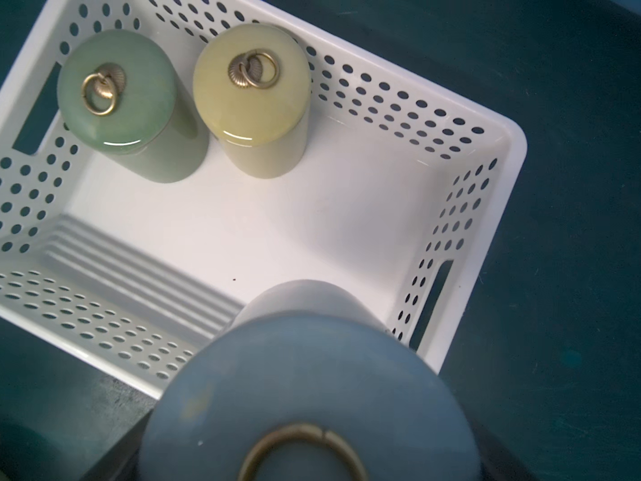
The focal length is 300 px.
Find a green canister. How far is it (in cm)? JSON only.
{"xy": [126, 106], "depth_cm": 19.0}
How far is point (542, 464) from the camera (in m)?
0.273
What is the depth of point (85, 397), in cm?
27.3
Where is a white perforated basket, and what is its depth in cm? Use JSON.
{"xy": [120, 263], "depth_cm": 27.7}
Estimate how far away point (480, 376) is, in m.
0.275
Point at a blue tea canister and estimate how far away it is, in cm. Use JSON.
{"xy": [309, 436], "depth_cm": 6.3}
